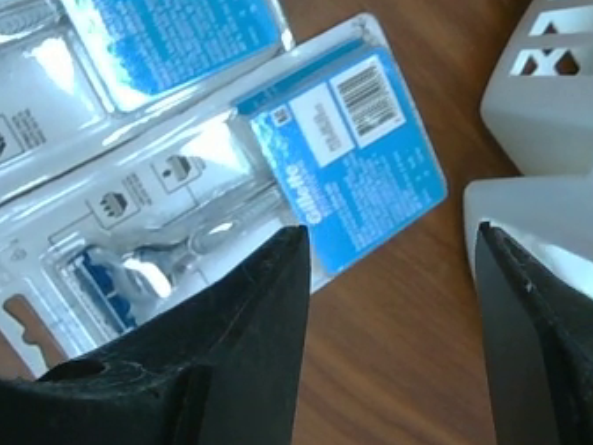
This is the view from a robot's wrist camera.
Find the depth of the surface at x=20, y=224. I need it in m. 0.277
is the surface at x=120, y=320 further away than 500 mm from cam no
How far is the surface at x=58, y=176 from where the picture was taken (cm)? 27.9
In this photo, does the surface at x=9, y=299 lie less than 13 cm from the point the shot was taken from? no
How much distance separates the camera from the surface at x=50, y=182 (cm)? 27.7
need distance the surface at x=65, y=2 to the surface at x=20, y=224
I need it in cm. 8.5
